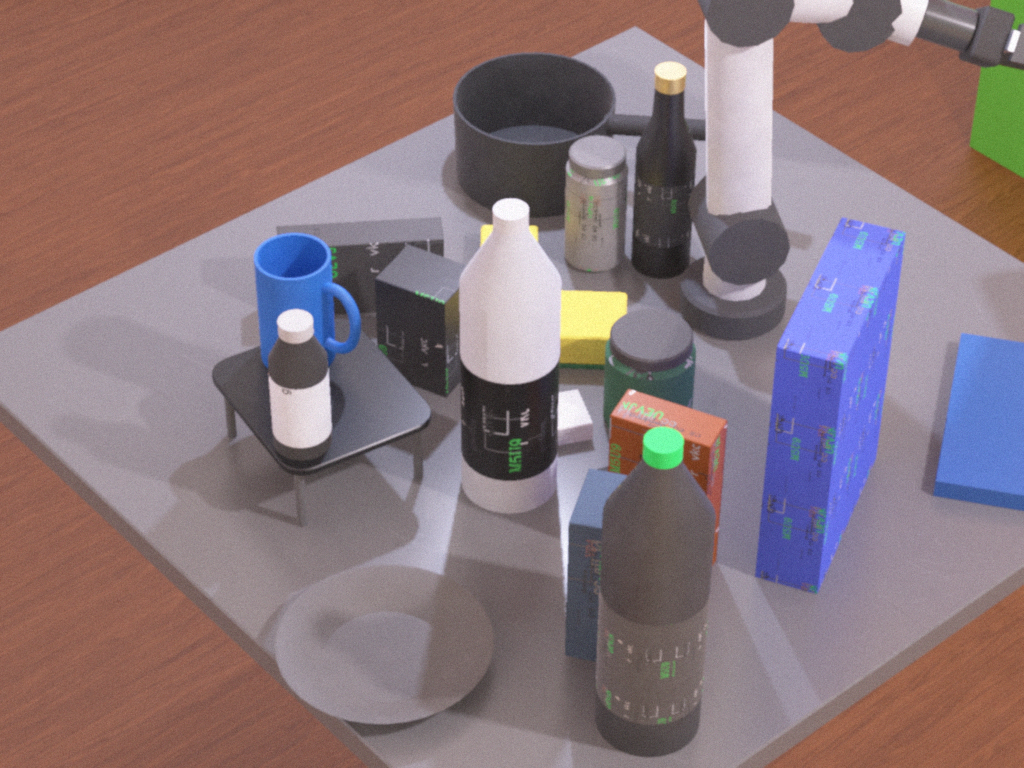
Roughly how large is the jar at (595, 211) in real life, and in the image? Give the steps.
Physical size ≈ 13.9 cm
Endpoints: (594, 271), (598, 136)
Apparent size = √((598 - 594)² + (271 - 136)²) = 135 px
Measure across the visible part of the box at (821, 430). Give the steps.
Physical size ≈ 32.6 cm
Endpoints: (801, 589), (850, 219)
Apparent size = √((850 - 801)² + (589 - 219)²) = 373 px
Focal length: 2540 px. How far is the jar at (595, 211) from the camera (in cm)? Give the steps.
Distance = focal length · physical size / apparent size = 2540 · 13.9 / 135 = 261.5 cm
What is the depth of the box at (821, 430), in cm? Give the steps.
Distance = focal length · physical size / apparent size = 2540 · 32.6 / 373 = 222.0 cm
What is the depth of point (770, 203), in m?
2.443
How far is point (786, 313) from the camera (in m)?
2.530
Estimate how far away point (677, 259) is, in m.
2.560
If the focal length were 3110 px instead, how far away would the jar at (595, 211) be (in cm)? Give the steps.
Distance = focal length · physical size / apparent size = 3110 · 13.9 / 135 = 320.2 cm
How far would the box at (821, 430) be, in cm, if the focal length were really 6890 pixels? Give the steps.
Distance = focal length · physical size / apparent size = 6890 · 32.6 / 373 = 602.2 cm
